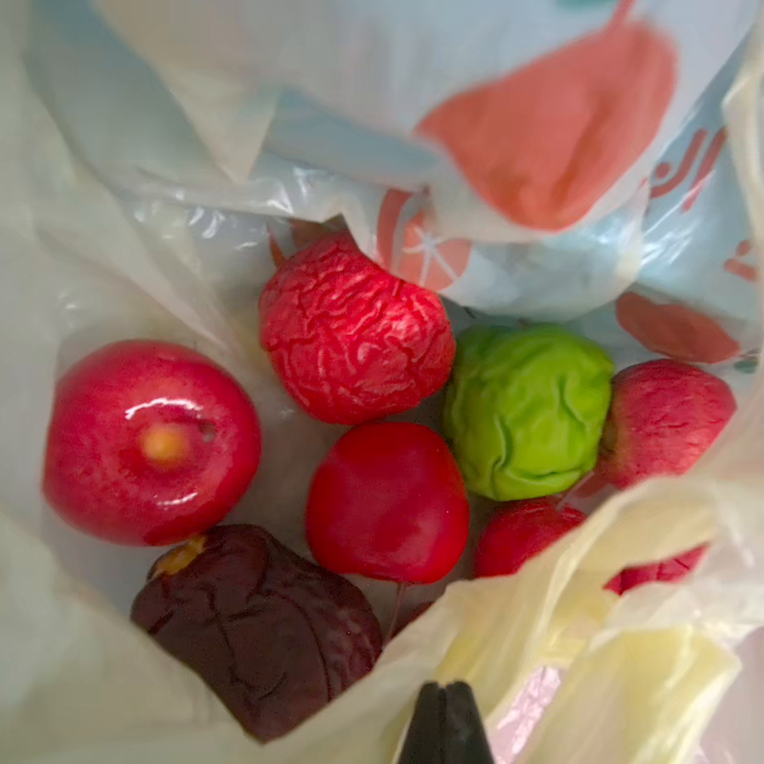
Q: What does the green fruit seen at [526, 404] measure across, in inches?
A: around 2.2 in
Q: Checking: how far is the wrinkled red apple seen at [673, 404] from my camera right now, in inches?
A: around 6.8 in
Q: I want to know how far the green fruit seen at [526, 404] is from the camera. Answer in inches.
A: around 6.5 in
